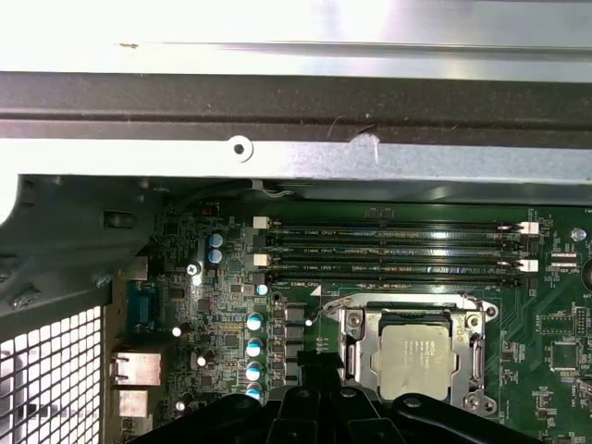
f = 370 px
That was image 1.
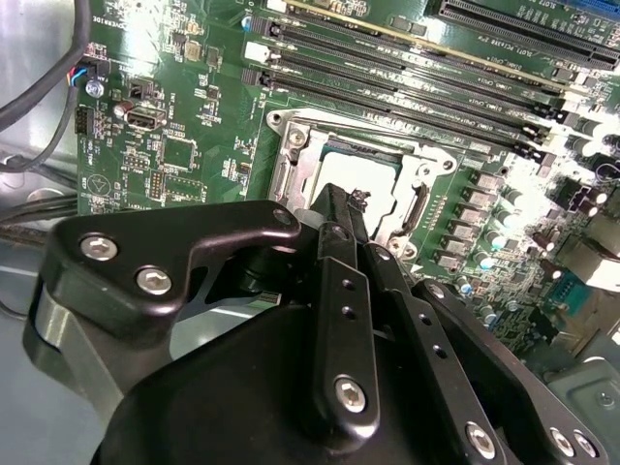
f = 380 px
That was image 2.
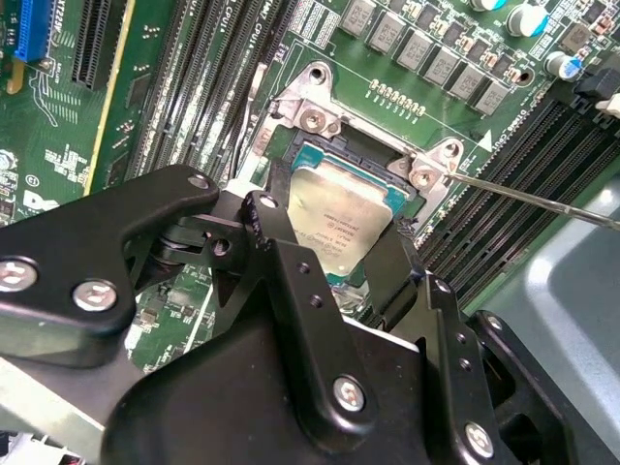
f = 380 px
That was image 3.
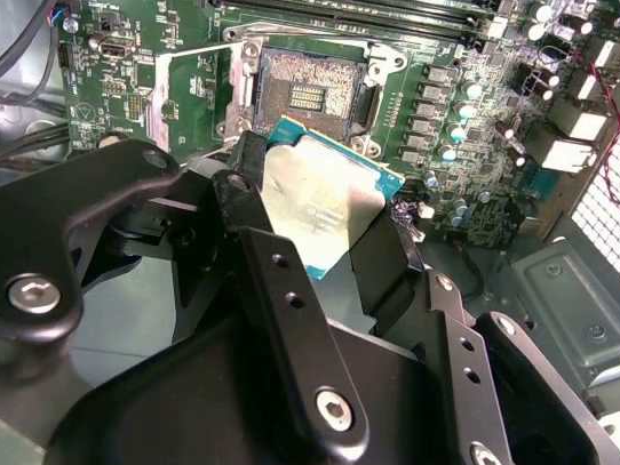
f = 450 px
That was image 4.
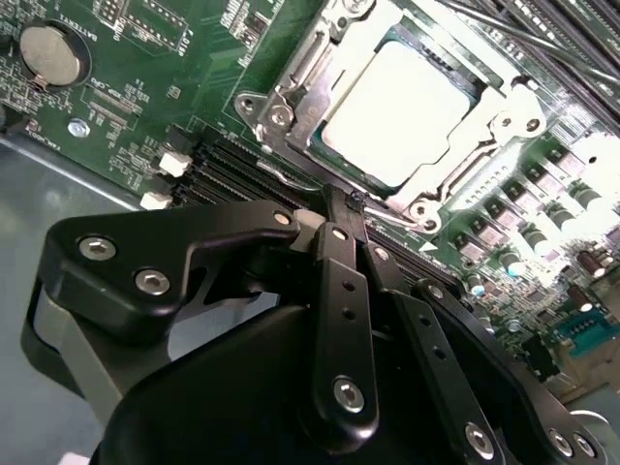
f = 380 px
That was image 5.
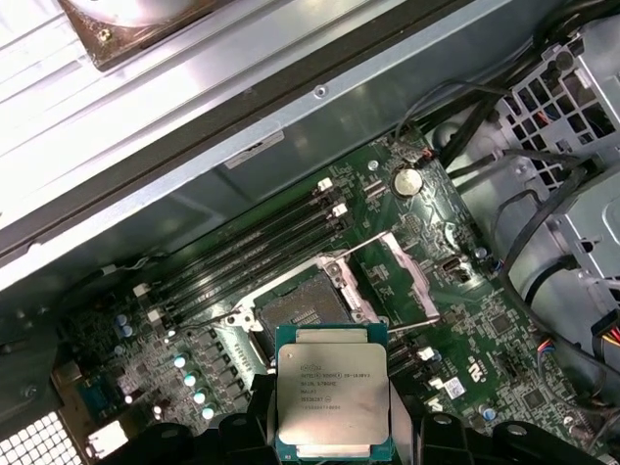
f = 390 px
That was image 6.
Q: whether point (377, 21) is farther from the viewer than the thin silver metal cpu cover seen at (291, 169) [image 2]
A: No.
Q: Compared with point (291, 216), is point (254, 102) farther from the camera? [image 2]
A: Yes.
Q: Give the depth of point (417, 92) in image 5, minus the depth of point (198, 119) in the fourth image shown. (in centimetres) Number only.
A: -13.7
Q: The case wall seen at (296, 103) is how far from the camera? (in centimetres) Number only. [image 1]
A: 6.5
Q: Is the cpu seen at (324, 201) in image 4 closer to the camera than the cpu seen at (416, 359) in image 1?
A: Yes.
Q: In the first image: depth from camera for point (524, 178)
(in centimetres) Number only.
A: 6.7
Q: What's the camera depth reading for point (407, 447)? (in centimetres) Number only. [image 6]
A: 10.9
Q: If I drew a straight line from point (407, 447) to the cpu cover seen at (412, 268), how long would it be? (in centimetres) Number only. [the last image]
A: 12.7
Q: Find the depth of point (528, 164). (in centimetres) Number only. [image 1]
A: 6.7
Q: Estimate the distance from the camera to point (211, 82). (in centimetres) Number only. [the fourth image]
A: 25.6
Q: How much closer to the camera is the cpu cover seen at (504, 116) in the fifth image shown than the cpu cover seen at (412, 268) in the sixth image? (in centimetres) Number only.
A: 8.7
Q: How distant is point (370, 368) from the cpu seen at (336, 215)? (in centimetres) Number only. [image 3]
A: 7.6
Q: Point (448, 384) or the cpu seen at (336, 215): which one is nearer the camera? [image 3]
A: point (448, 384)
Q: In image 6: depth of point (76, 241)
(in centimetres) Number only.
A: 13.6
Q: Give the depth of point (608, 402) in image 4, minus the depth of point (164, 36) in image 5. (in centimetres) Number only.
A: 7.1
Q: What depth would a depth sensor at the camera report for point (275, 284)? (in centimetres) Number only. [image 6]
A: 28.0
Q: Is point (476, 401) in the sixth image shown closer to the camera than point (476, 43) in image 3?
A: No.
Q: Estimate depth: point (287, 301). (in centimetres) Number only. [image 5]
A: 10.6
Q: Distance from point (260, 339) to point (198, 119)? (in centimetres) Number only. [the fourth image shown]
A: 22.2
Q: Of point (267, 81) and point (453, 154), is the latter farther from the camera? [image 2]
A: Yes.
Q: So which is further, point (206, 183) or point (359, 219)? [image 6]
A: point (359, 219)
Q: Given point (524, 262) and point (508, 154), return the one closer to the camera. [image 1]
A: point (508, 154)
